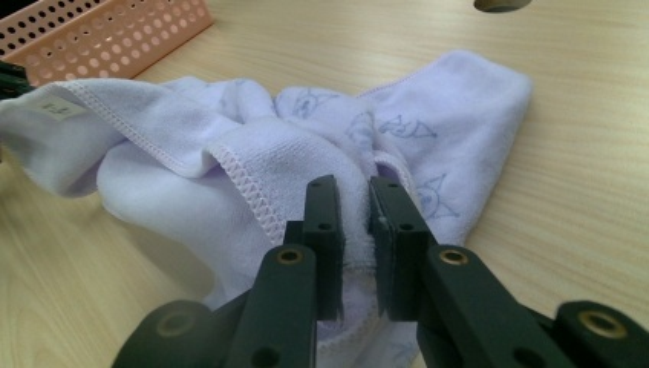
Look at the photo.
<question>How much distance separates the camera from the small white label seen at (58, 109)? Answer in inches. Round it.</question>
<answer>Looks like 8 in.</answer>
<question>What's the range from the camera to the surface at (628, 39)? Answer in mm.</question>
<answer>About 236 mm.</answer>
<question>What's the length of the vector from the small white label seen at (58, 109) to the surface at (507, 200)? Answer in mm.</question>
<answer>approx 259 mm</answer>
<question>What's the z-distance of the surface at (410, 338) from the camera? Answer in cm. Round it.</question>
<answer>Close to 13 cm.</answer>
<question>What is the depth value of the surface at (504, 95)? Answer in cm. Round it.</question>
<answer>Estimated at 21 cm.</answer>
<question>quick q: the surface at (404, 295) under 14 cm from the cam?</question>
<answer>Yes.</answer>
